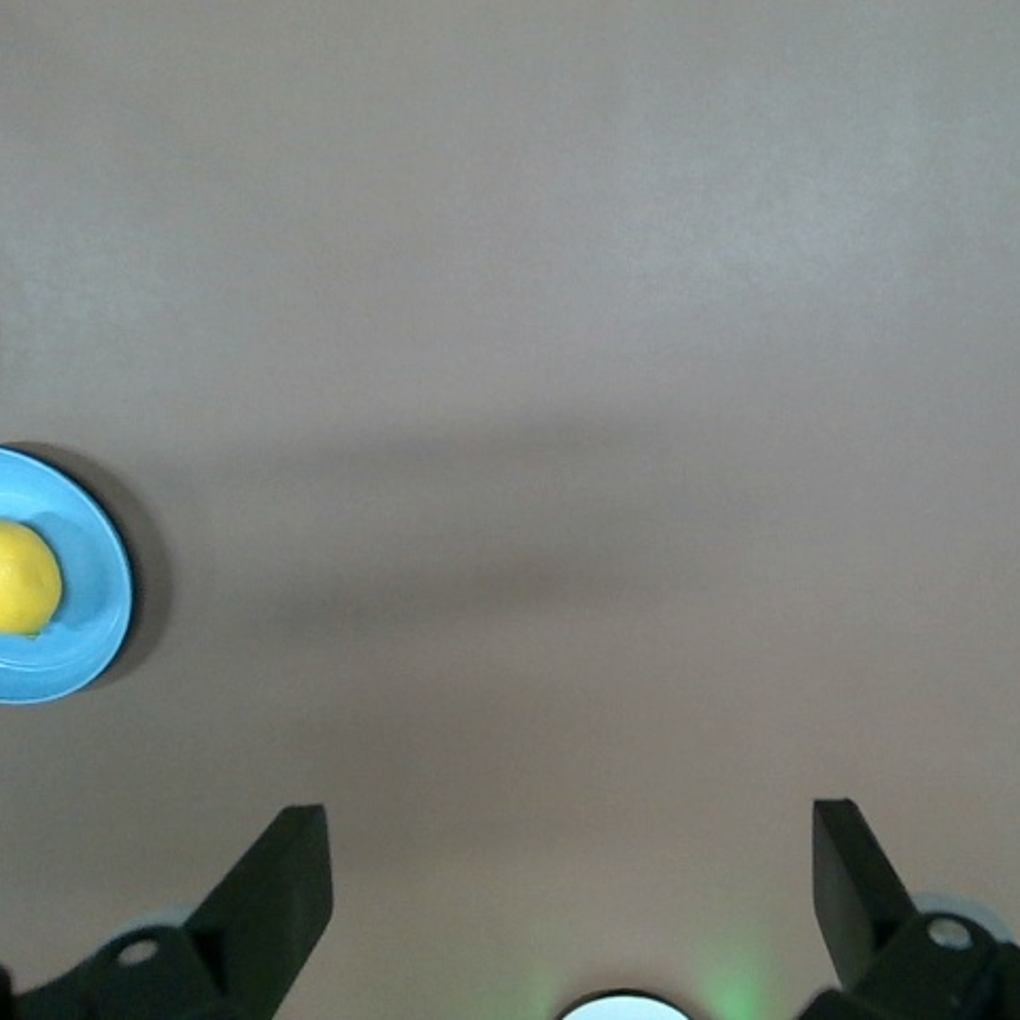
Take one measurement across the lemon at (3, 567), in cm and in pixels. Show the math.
Physical size ≈ 8.1 cm
Opposite edges: (3, 519), (3, 634)
Apparent size = 634 − 519 = 115 px
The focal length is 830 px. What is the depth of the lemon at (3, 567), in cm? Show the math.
Depth = focal length × physical size ÷ apparent size = 830 × 8.1 ÷ 115 = 58.5 cm
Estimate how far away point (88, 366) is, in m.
0.583
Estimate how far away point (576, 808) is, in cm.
65.7
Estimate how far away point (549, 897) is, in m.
0.677
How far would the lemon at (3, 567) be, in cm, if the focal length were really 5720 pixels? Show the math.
Depth = focal length × physical size ÷ apparent size = 5720 × 8.1 ÷ 115 = 402.9 cm
